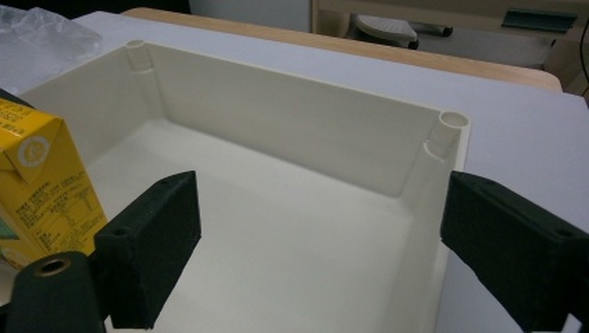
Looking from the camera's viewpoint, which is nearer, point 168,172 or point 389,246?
point 389,246

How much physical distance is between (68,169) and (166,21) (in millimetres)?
524

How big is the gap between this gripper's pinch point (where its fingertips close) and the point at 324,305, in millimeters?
103

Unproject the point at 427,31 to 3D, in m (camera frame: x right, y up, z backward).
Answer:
(0.842, 0.855, -1.899)

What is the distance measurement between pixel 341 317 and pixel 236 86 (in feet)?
0.622

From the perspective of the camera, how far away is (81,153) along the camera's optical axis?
0.262m

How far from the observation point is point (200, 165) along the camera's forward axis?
0.883 feet

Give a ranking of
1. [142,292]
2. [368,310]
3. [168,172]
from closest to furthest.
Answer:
[142,292], [368,310], [168,172]

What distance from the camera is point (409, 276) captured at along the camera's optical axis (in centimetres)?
15.4

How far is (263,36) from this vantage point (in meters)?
0.519

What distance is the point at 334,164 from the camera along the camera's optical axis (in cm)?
24.9

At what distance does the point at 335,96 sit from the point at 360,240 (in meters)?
0.104

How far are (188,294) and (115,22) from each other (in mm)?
555

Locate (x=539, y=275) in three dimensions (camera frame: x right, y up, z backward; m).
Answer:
(0.055, -0.024, -0.067)

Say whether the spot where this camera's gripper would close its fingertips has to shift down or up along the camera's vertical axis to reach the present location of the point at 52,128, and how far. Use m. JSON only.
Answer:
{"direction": "up", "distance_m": 0.024}

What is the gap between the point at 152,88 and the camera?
296 millimetres

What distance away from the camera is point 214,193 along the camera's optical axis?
0.246 m

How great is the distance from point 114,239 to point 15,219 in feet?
0.364

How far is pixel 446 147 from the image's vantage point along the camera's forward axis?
0.614 ft

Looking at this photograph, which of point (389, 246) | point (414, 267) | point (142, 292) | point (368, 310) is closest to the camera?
point (142, 292)

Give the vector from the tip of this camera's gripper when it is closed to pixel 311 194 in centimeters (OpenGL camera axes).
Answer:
(0.5, -1.6, -12.9)

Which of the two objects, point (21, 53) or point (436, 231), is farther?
point (21, 53)

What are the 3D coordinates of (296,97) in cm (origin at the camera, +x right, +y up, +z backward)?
(0.2, 5.3, -23.3)

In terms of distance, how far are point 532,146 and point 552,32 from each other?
1.206 metres

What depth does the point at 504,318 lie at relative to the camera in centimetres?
17.5

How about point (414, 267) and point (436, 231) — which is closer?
point (436, 231)

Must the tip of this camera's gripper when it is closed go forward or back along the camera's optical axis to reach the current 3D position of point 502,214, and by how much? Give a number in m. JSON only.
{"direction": "back", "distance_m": 0.036}
